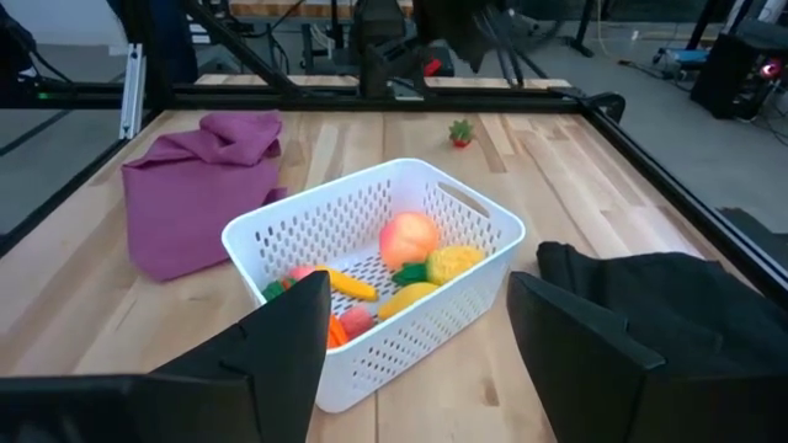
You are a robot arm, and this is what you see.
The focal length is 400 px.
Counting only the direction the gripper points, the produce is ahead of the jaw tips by 23.2 centimetres.
